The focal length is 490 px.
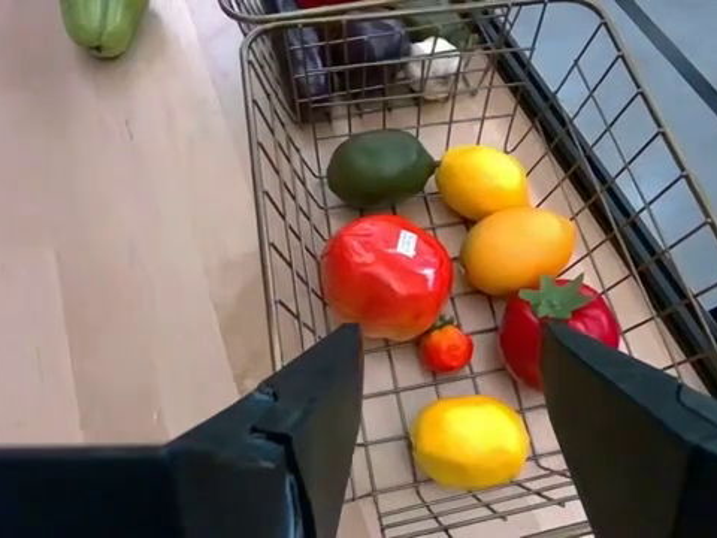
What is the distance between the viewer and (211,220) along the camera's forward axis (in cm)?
37.1

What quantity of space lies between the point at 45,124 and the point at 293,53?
20.7 centimetres

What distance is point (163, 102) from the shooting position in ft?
1.373

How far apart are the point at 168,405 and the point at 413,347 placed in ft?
0.526

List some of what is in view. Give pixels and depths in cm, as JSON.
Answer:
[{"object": "avocado", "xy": [380, 166], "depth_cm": 33.7}, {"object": "red pepper", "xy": [386, 275], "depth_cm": 28.0}]

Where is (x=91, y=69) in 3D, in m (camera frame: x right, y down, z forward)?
(-0.227, -0.171, 0.434)

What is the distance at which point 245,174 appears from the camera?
1.272 feet

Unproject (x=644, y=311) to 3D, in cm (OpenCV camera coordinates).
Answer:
(20.7, 3.1, 33.4)

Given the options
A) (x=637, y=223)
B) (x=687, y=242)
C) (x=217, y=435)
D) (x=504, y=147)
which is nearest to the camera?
(x=217, y=435)

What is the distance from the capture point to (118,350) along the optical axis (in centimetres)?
33.1

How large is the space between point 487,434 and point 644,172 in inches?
59.93

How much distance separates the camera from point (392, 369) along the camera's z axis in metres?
0.323

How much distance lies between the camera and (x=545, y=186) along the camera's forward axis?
0.381 metres

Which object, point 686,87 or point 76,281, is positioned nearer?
point 76,281

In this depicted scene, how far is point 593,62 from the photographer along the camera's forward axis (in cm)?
165.5

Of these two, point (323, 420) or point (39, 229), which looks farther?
point (39, 229)

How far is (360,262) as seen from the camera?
28.4cm

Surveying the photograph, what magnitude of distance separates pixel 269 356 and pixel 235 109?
0.214 metres
